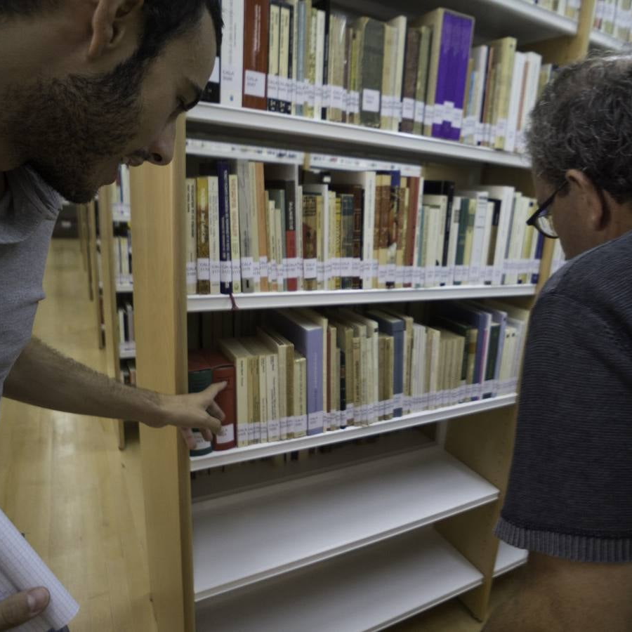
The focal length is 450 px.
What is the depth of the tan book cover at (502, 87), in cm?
129.2
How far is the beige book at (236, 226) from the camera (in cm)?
99.3
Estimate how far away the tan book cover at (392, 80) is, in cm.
110.4
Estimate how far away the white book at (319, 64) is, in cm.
100.9
